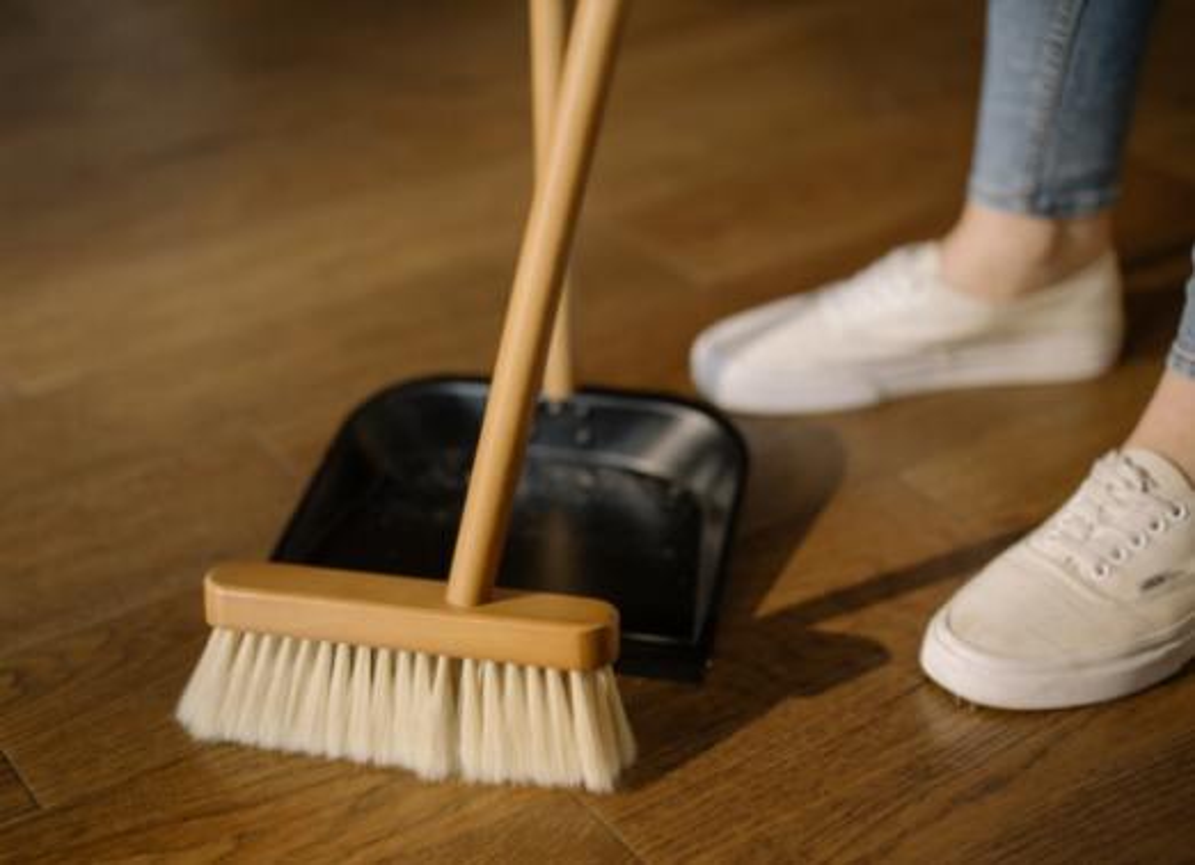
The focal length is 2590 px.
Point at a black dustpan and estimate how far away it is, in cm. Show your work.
Position in the image: (568, 506)
Edge pixels: (321, 470), (729, 534)
Apparent span = √((729 - 321)² + (534 - 470)²) = 413 px
True span ≈ 25.0 cm
Depth = focal length · true span / apparent span = 2590 · 25.0 / 413 = 156.8 cm
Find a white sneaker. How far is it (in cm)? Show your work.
Position in the image: (905, 339)
Edge pixels: (690, 362), (1120, 316)
Apparent span = √((1120 - 690)² + (362 - 316)²) = 432 px
True span ≈ 28.3 cm
Depth = focal length · true span / apparent span = 2590 · 28.3 / 432 = 169.7 cm
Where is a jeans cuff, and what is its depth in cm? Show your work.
Position in the image: (1042, 200)
Edge pixels: (969, 197), (1113, 202)
Apparent span = √((1113 - 969)² + (202 - 197)²) = 144 px
True span ≈ 9.2 cm
Depth = focal length · true span / apparent span = 2590 · 9.2 / 144 = 165.5 cm
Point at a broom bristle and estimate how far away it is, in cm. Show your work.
Position in the image: (410, 710)
Edge pixels: (191, 683), (630, 737)
Apparent span = √((630 - 191)² + (737 - 683)²) = 442 px
True span ≈ 23.0 cm
Depth = focal length · true span / apparent span = 2590 · 23.0 / 442 = 134.8 cm
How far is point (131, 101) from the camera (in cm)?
221.5
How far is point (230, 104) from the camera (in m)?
2.21
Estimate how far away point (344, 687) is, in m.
1.35
